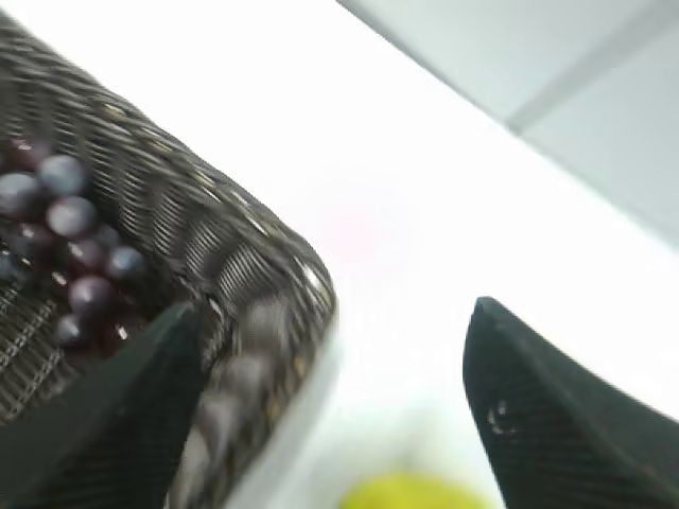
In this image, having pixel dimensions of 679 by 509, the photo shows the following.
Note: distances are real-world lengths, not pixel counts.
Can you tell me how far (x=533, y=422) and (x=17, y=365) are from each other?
28.6 cm

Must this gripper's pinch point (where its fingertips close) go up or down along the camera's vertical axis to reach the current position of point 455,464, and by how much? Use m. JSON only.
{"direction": "down", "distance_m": 0.097}

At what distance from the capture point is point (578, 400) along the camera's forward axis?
0.255ft

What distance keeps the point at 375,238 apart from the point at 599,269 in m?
0.138

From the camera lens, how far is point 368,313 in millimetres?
303

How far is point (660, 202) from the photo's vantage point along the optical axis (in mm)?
345

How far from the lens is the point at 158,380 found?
0.310ft

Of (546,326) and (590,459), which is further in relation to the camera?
(546,326)

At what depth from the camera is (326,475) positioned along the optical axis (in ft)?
0.898

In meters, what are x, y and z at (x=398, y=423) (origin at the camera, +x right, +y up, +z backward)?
(0.031, -0.103, -0.285)

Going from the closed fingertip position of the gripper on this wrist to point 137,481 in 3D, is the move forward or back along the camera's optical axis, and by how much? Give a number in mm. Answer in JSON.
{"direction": "back", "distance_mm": 35}

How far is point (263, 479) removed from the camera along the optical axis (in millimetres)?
270

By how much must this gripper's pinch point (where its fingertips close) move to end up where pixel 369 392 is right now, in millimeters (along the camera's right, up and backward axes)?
(17, -62, -169)

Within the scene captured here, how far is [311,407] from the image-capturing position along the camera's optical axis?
11.22 inches

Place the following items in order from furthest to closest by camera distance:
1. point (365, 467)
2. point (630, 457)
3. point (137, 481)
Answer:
point (365, 467) > point (137, 481) > point (630, 457)

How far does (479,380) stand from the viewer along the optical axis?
0.111m

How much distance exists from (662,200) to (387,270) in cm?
19.1

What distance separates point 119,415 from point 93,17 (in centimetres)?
34.9

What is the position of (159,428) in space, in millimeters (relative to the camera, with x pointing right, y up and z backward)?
(-33, -35, -96)

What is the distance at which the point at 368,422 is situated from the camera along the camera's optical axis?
285 millimetres

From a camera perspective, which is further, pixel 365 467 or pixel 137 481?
pixel 365 467

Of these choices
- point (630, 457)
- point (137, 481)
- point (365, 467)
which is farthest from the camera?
point (365, 467)

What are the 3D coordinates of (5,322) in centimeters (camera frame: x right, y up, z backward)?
(-18.4, -4.8, -28.8)

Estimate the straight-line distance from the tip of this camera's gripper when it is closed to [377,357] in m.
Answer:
0.181

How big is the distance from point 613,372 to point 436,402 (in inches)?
4.09

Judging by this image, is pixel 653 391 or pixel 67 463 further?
pixel 653 391
